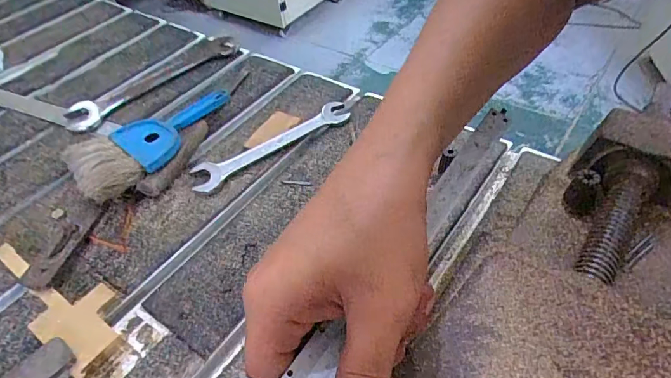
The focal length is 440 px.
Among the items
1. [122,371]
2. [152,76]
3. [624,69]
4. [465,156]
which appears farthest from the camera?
[624,69]

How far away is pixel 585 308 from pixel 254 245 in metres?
0.270

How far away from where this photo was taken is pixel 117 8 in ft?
2.567

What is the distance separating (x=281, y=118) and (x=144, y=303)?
251 mm

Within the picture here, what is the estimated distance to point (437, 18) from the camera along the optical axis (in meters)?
0.268

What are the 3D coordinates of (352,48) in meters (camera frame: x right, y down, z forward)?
(0.084, -0.676, 2.116)

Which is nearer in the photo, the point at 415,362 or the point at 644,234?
the point at 415,362

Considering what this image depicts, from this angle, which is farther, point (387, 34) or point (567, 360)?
point (387, 34)

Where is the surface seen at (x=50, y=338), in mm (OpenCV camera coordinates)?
(-224, 118, 346)

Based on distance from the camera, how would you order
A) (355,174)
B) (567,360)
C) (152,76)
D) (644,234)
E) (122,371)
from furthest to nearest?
(152,76) → (122,371) → (644,234) → (567,360) → (355,174)

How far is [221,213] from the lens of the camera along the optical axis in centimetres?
43.6

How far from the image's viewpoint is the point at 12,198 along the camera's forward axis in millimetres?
479

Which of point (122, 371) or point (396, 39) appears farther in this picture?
point (396, 39)

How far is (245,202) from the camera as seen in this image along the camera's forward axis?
0.445m

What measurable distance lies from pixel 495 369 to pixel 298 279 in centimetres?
10.9

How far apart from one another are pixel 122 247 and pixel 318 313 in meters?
0.304

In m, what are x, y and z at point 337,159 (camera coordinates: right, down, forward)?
(0.002, -0.031, 0.469)

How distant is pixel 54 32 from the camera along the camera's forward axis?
75.2 cm

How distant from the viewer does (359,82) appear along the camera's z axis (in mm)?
2002

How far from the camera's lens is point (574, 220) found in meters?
0.313

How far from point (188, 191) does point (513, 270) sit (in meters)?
0.333

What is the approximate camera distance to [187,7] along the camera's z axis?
2.429 m

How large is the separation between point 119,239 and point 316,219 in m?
0.310
